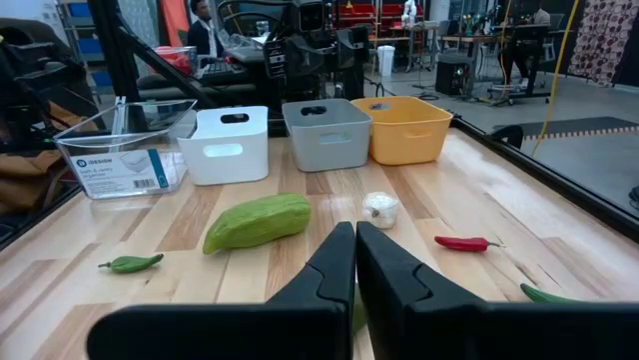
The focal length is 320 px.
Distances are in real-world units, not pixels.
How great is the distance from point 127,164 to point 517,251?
510 millimetres

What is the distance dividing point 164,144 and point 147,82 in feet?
2.202

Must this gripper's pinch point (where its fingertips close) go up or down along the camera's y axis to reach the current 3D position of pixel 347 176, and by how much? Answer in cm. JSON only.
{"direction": "up", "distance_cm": 2.8}

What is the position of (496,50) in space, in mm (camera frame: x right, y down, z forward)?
(2613, -1991, 4845)

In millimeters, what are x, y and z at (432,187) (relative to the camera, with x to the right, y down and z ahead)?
(164, 8, 487)

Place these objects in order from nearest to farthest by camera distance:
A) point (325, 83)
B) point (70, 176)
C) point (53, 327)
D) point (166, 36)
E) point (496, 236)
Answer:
point (53, 327), point (496, 236), point (325, 83), point (70, 176), point (166, 36)

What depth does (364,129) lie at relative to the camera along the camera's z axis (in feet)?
1.714

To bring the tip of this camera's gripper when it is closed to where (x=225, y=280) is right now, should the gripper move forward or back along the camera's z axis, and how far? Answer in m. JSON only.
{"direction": "forward", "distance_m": 0.212}

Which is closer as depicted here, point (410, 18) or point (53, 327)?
point (53, 327)

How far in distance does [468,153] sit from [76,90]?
144.0 centimetres

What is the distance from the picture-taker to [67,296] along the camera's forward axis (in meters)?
0.306

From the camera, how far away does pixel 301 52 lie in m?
0.508

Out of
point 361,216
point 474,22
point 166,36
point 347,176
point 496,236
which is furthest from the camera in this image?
point 474,22

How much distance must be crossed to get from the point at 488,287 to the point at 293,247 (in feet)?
0.663

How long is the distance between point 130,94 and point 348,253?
2.427ft

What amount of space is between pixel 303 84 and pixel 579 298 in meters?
0.577

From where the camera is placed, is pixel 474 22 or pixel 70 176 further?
pixel 474 22

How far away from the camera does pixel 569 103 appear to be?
177.99 inches

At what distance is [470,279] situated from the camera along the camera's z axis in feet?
1.017

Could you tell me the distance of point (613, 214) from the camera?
1.239ft

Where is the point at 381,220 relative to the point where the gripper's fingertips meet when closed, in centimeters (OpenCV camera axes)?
(5.7, 2.6, 27.0)

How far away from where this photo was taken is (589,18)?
17.975 ft

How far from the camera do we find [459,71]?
4.977 meters

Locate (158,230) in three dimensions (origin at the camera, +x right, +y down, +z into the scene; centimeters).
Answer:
(-20.9, 6.1, 40.4)

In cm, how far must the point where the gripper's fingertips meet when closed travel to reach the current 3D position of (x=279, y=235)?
27.6

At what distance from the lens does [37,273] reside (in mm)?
337

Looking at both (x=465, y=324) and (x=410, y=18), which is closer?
(x=465, y=324)
